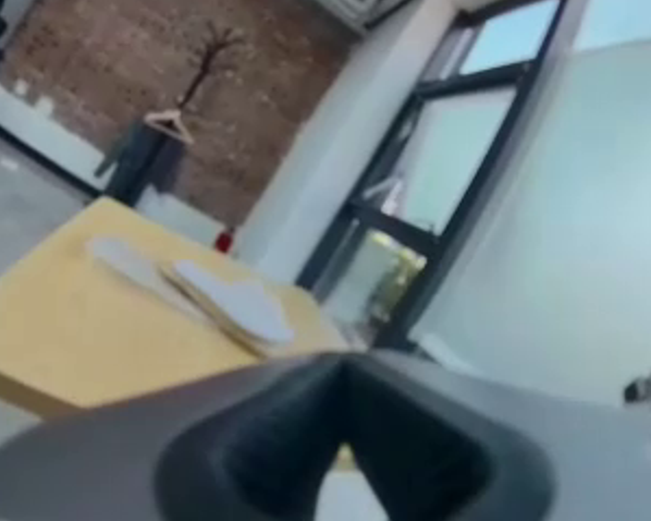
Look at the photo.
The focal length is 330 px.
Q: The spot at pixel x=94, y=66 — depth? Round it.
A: 2.0 m
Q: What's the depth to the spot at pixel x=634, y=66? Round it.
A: 0.7 m
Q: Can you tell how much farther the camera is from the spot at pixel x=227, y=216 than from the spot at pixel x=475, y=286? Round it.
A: 1.7 m
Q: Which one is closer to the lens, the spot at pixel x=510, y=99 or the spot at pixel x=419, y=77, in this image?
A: the spot at pixel x=510, y=99
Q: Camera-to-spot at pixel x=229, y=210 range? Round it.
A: 2.8 m
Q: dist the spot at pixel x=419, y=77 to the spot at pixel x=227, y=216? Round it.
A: 1.9 m
